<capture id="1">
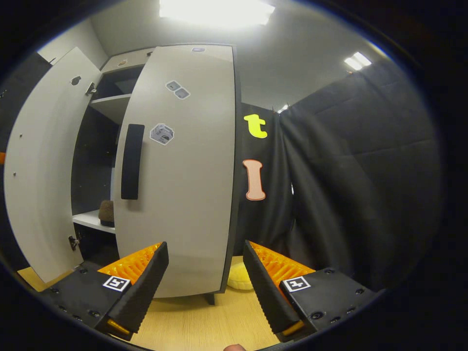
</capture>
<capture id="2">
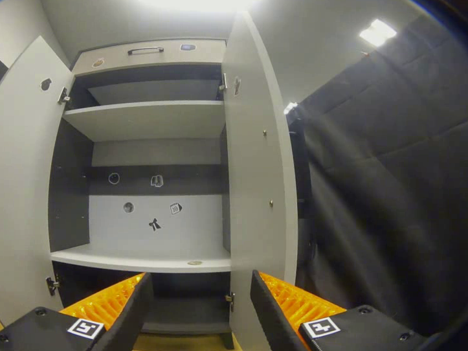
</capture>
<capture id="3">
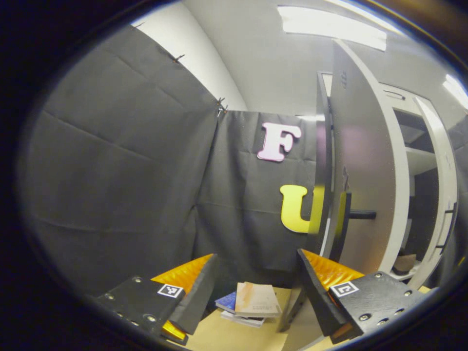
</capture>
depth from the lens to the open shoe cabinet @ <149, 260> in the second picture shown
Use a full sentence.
Measured from the camera, the open shoe cabinet @ <149, 260> in the second picture shown is 46 cm away.
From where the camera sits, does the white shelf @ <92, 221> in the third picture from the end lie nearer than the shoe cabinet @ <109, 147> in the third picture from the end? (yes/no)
yes
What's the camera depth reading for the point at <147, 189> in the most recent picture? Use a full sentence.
From the lens, the point at <147, 189> in the most recent picture is about 68 cm away.
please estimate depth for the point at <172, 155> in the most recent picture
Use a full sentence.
The estimated depth of the point at <172, 155> in the most recent picture from the camera is 82 cm.
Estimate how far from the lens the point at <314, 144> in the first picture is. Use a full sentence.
The z-distance from the camera to the point at <314, 144> in the first picture is 101 cm.
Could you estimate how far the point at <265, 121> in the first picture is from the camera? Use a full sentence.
The distance from the camera to the point at <265, 121> in the first picture is 141 cm.
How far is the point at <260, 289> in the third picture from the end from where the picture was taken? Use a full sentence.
The distance between the lens and the point at <260, 289> in the third picture from the end is 8 cm.
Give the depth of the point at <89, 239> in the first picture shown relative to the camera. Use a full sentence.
The point at <89, 239> in the first picture shown has a depth from the camera of 34 cm.
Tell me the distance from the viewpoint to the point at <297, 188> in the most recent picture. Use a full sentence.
Relative to the camera, the point at <297, 188> in the most recent picture sits at a depth of 86 cm.
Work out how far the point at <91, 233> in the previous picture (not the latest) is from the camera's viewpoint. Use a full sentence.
The depth at the point at <91, 233> in the previous picture (not the latest) is 59 cm.
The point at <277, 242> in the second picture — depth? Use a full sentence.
The range from the camera to the point at <277, 242> in the second picture is 22 cm.
